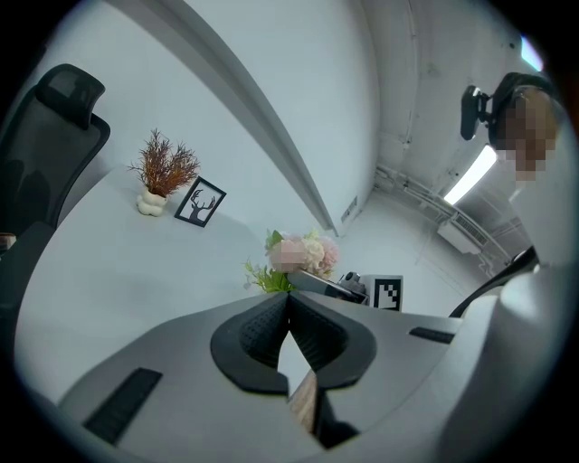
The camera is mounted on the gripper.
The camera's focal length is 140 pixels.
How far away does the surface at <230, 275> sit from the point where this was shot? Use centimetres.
44.8 cm
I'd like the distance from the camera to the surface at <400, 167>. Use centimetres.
196.0 cm
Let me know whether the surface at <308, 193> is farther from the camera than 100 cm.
yep
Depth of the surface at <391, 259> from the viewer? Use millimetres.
2428 mm
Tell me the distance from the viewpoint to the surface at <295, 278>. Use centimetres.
19.8 cm
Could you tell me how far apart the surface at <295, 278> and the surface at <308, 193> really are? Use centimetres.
146.7 cm
